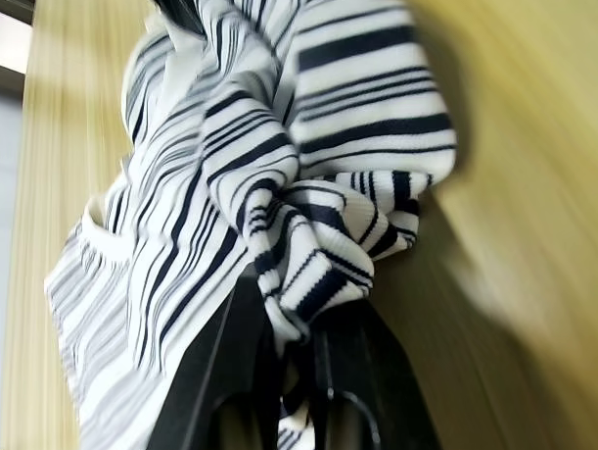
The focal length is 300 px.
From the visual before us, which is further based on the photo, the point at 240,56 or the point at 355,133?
the point at 240,56

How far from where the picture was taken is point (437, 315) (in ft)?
0.277

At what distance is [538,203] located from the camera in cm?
7.5

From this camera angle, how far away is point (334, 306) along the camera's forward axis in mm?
60

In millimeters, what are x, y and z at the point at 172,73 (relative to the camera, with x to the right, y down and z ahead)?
(-62, -74, 154)

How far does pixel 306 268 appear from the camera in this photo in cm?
6.1

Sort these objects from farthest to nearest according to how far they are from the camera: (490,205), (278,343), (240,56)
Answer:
(240,56) > (490,205) > (278,343)

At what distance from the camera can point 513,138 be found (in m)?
0.082

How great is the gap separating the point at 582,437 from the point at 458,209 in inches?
2.40

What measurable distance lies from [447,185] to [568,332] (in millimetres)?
47

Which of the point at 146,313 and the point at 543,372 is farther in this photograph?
the point at 146,313

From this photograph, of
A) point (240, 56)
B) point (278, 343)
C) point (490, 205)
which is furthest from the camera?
point (240, 56)

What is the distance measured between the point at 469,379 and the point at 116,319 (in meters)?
0.182

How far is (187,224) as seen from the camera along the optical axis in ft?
0.388

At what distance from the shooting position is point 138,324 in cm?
14.4

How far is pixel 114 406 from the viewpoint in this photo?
15.6 cm

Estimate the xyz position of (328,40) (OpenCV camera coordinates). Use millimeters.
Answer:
(8, -52, 89)

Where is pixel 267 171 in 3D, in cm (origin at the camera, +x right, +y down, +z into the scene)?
(-0.9, -1.5, 8.2)

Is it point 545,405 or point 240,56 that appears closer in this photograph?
point 545,405

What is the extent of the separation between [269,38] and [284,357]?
0.352ft

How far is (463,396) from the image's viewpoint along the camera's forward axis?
0.251 feet

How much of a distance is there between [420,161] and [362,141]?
0.052 ft
